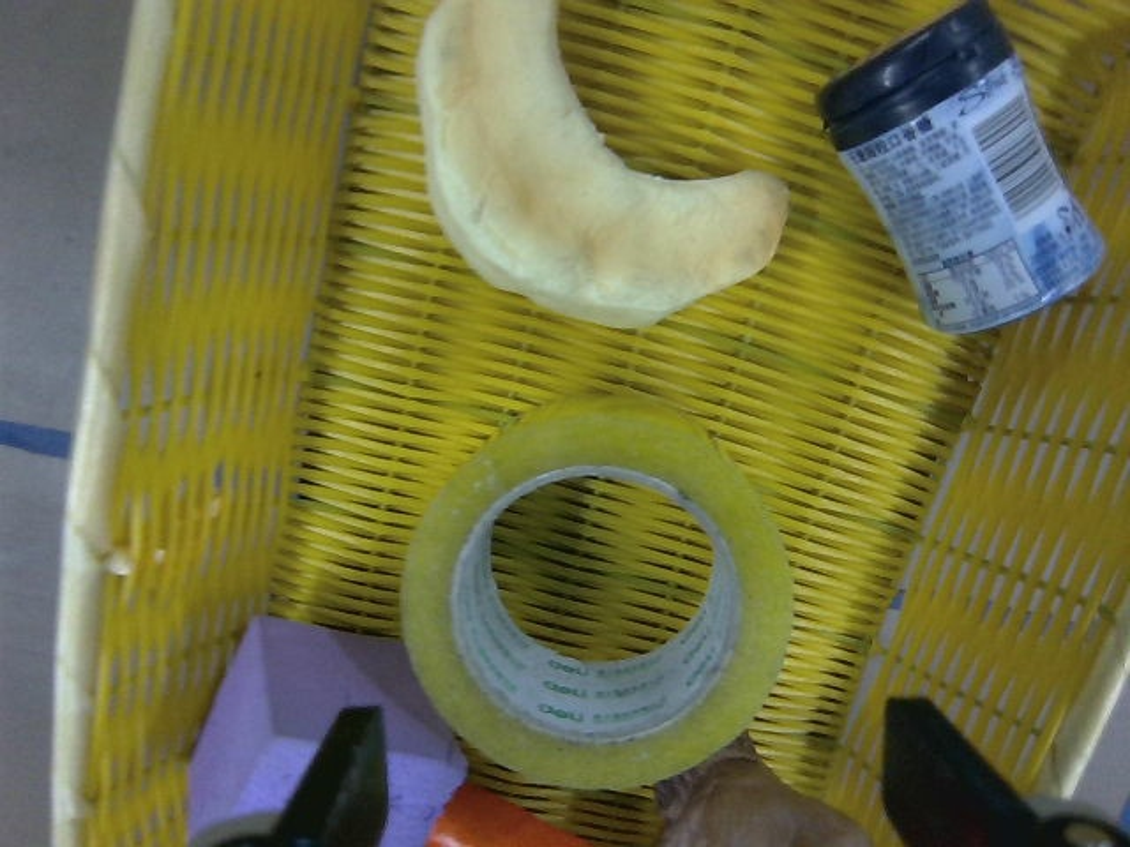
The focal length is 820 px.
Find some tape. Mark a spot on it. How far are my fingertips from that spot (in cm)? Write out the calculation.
Where the fingertips would meet: pixel (629, 721), depth: about 16.0 cm
Tape: pixel (571, 722), depth: about 24.1 cm
Forward = object depth - fingertip depth = 24.1 - 16.0 = 8.1 cm
Right of the fingertips: about -1.1 cm
Down from the fingertips: about 3.0 cm
Straight-line distance = sqrt(forward^2 + right^2 + down^2) = sqrt(8.1^2 + (-1.1)^2 + 3.0^2) = 8.7 cm
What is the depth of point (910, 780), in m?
0.134
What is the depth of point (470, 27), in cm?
20.7
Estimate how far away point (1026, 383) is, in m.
0.253
